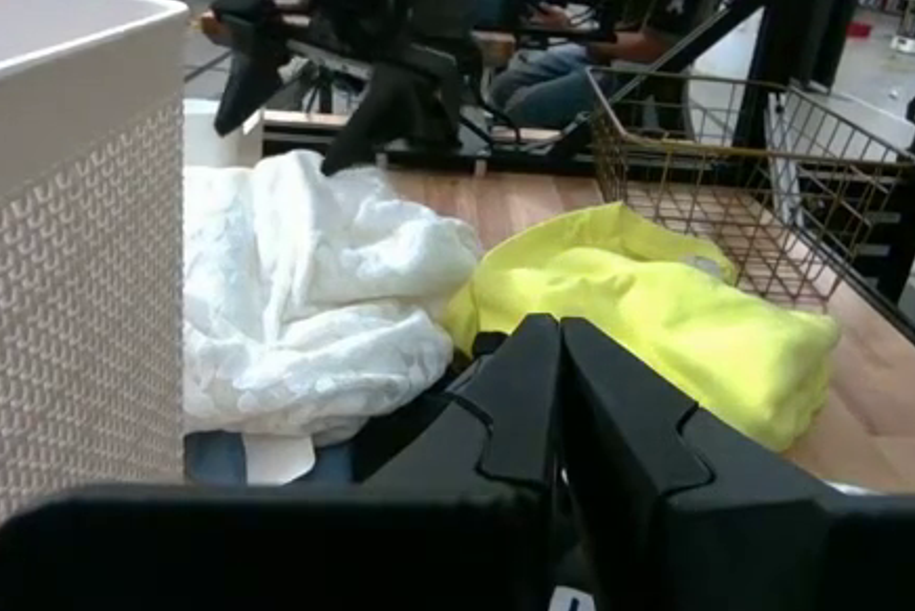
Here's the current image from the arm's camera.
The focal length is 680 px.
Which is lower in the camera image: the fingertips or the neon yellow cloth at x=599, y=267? the fingertips
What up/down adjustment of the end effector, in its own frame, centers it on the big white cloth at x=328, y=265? 0.090 m down
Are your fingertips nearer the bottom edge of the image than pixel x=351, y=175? yes
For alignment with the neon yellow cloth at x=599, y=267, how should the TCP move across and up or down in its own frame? 0.052 m to the right and 0.104 m down
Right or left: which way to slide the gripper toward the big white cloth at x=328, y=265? left
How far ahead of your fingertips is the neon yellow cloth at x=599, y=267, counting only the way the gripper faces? 0.294 m
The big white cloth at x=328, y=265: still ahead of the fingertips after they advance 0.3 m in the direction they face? no
